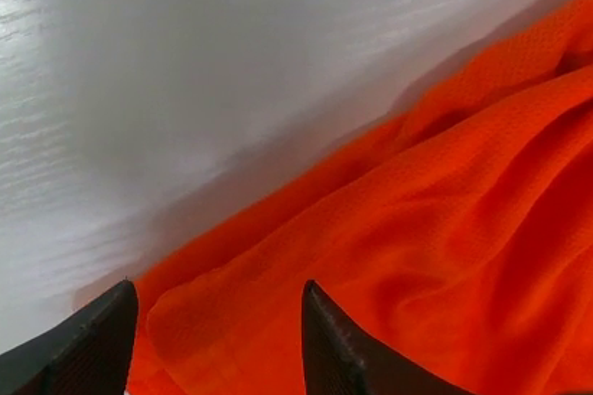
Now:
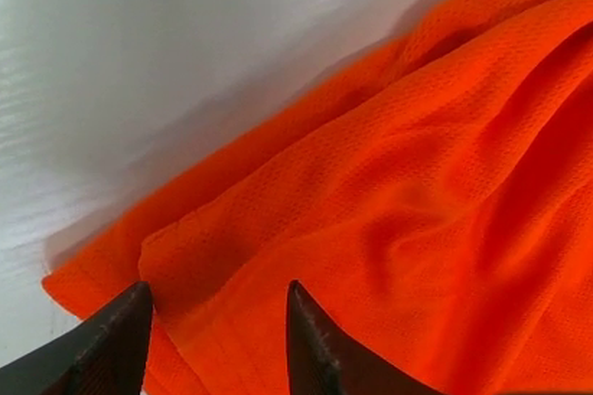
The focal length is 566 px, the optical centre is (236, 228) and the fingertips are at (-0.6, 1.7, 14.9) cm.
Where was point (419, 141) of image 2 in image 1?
[418, 211]
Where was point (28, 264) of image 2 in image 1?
[59, 314]
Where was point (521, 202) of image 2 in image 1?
[524, 266]
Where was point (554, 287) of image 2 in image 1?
[565, 343]
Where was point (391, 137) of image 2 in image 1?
[392, 206]
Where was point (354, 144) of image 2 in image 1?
[358, 211]
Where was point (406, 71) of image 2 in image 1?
[403, 147]
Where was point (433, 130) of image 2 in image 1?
[432, 201]
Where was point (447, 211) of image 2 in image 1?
[450, 274]
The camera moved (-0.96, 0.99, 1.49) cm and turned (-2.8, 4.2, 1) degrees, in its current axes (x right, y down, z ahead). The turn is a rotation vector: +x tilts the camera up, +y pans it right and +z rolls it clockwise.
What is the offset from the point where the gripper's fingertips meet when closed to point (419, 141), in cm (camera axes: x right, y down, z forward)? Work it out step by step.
In image 1: (418, 211)
Lens distortion: small
Corrected for the turn = (418, 211) rotated by (2.8, -4.2, -1) degrees = (373, 181)
Disparity in x = 373 - 419 = -46 px
Pixels from centre = 373 - 236 = 137 px
Depth = (focal length × move right - pixels from centre × move ahead) / disparity = (566 × (-0.96) - 137 × 1.49) / (-46) = (-543.36 - 204.13) / (-46) = -747.49 / (-46) = 16.2 cm
Right of the camera = (x - centre x) × depth / focal length = (419 - 236) × 16.2 / 566 = 5.2 cm
Down from the camera = (y - centre y) × depth / focal length = (141 - 228) × 16.2 / 566 = -2.5 cm
From the fingertips = (right, down, depth) - fingertips = (5.2, -2.5, 16.2) - (-0.6, 1.7, 14.9) = (5.8, -4.2, 1.3) cm
If I closed now, would that point be between the fingertips? no
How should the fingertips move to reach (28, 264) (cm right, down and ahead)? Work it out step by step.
In image 1: (59, 314)
Lens distortion: small
Corrected for the turn = (59, 314) rotated by (2.8, -4.2, -1) degrees = (15, 291)
Disparity in y = 291 - 264 = 27 px
Pixels from centre = 291 - 228 = 63 px
Depth = (focal length × move down - pixels from centre × move ahead) / disparity = (566 × 0.99 - 63 × 1.49) / 27 = (560.34 - 93.87) / 27 = 466.47 / 27 = 17.3 cm
Right of the camera = (x - centre x) × depth / focal length = (28 - 236) × 17.3 / 566 = -6.4 cm
Down from the camera = (y - centre y) × depth / focal length = (264 - 228) × 17.3 / 566 = 1.1 cm
From the fingertips = (right, down, depth) - fingertips = (-6.4, 1.1, 17.3) - (-0.6, 1.7, 14.9) = (-5.8, -0.6, 2.4) cm
If I closed now, would that point be between the fingertips? no
